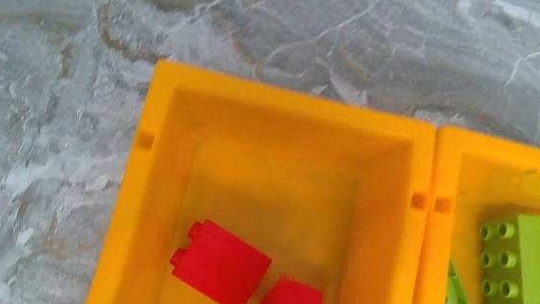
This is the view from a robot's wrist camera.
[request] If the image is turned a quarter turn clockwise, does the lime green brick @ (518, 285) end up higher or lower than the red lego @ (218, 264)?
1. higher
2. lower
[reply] 2. lower
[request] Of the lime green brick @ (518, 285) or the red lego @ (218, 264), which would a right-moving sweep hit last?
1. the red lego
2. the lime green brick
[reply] 2. the lime green brick
